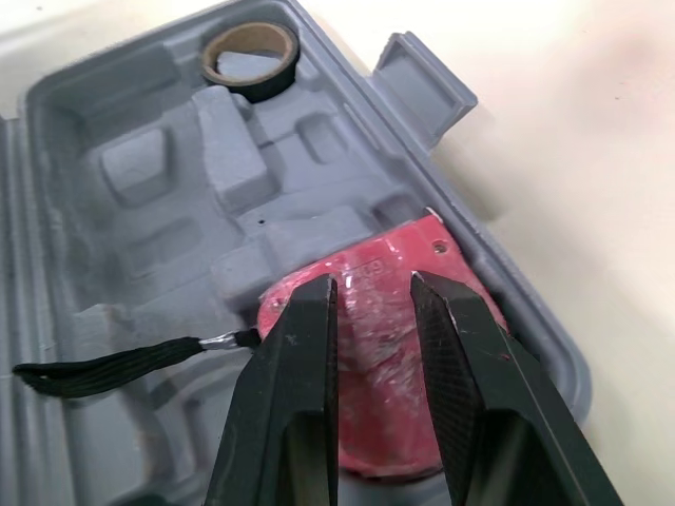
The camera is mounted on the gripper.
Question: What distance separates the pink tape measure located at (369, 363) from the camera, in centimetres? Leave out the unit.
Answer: 10

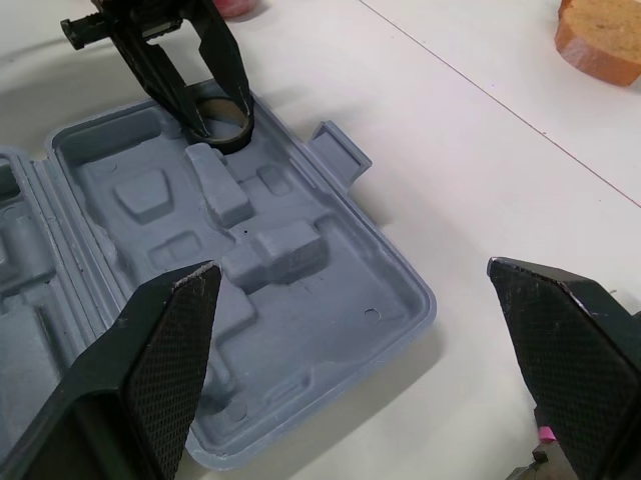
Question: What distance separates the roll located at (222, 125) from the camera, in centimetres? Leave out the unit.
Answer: 24

